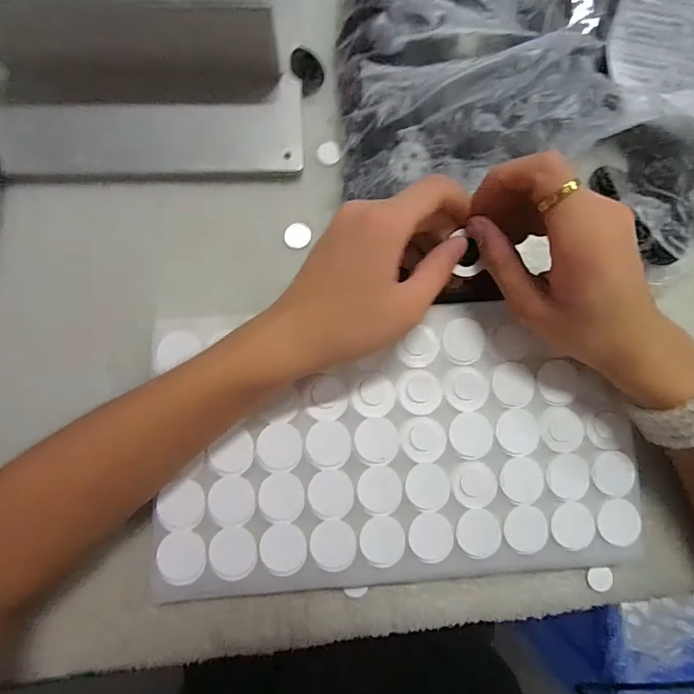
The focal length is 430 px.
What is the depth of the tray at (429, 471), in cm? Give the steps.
Edge pixels: (153, 505), (636, 455)
Physical size ~ 30.4 cm
Apparent size = sqrt((636 - 153)**2 + (505 - 455)**2) = 486 px
Depth = focal length * physical size / apparent size = 430 * 30.4 / 486 = 26.9 cm
